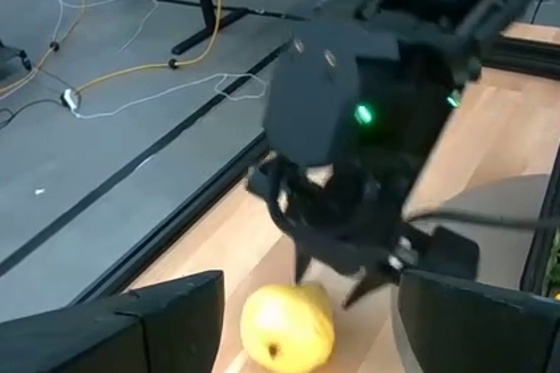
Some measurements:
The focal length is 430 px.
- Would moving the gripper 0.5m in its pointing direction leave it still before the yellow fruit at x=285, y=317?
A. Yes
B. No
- B. No
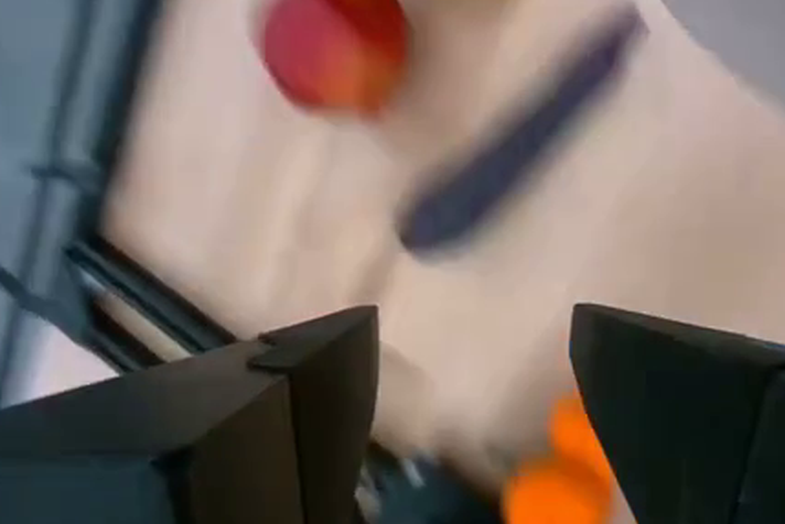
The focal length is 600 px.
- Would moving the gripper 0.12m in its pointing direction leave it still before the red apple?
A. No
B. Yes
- B. Yes
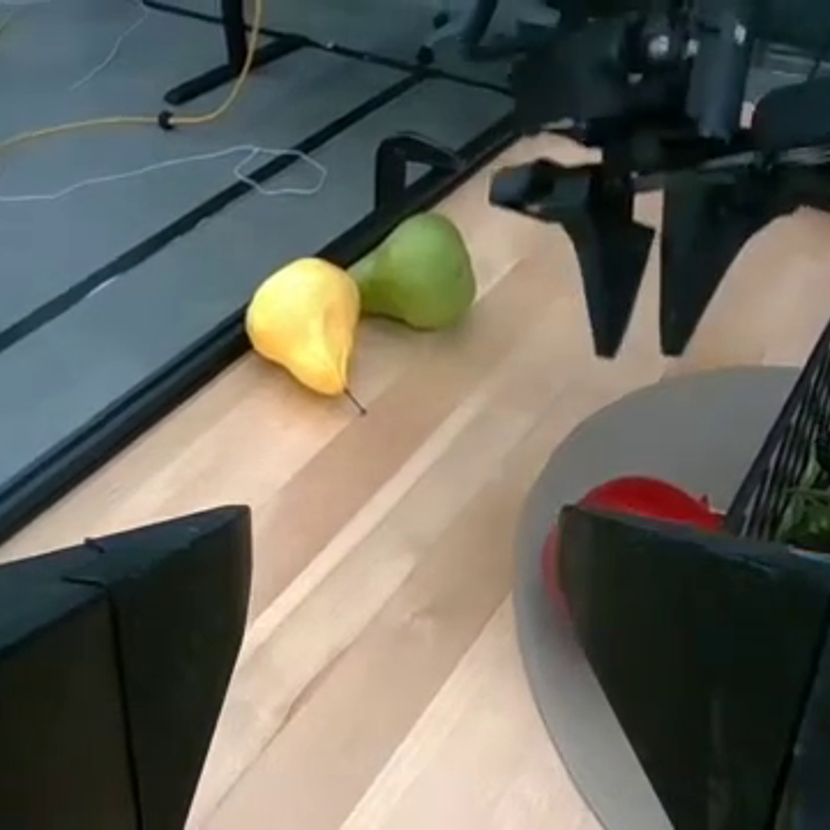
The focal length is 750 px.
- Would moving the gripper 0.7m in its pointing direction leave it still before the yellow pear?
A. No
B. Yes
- A. No
